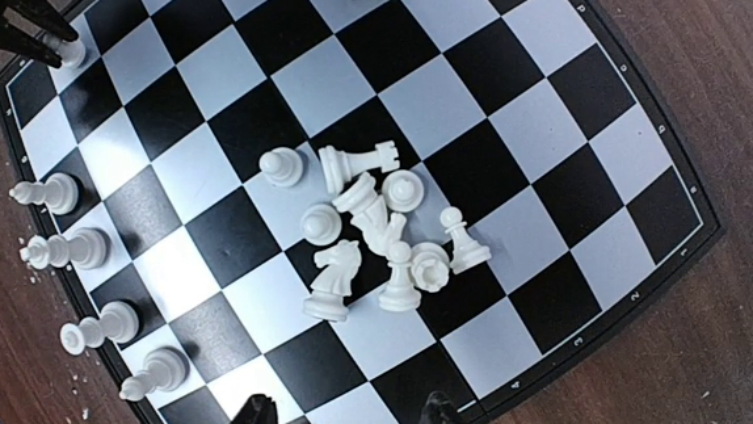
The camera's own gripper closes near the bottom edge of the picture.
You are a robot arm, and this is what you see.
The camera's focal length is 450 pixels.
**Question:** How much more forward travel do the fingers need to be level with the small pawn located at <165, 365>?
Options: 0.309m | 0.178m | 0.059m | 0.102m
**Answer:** 0.059m

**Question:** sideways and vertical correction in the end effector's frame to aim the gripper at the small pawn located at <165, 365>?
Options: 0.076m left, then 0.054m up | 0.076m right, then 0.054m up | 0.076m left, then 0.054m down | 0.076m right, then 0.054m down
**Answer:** 0.076m left, then 0.054m down

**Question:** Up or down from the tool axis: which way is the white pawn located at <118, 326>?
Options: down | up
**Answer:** down

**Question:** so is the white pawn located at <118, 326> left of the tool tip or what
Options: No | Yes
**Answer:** Yes

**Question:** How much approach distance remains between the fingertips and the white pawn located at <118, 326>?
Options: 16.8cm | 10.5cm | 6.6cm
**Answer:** 6.6cm

